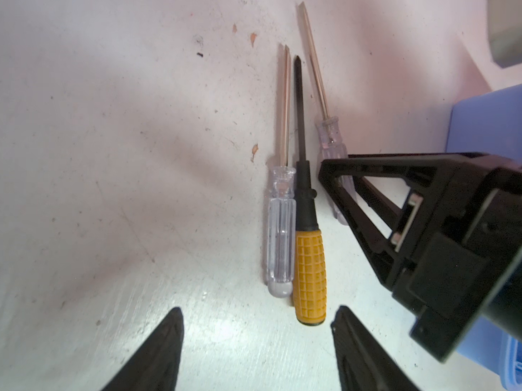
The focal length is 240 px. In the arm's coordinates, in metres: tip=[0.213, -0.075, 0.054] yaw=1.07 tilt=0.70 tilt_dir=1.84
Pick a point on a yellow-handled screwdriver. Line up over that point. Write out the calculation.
Yellow-handled screwdriver: at (310, 265)
Where the gripper would land: (210, 283)
Offset right in the picture ~ 0.056 m
Offset up in the picture ~ 0.006 m
Picture right, in the arm's axes = (cos(yaw), sin(yaw)) = (cos(1.07), sin(1.07)) = (0.480, 0.877)
Picture up, in the arm's axes = (-sin(yaw), cos(yaw)) = (-0.877, 0.480)
Move = offset right * picture right + offset up * picture up = 0.056 * (0.480, 0.877) + 0.006 * (-0.877, 0.480) = (0.022, 0.052) m
New position = tip + move = (0.213, -0.075) + (0.022, 0.052) = (0.235, -0.023) m
Length of the move = sqrt(0.022**2 + 0.052**2) = 0.056 m
Lined up before the move (within 0.02 m)? 0.056 >= 0.02, so no
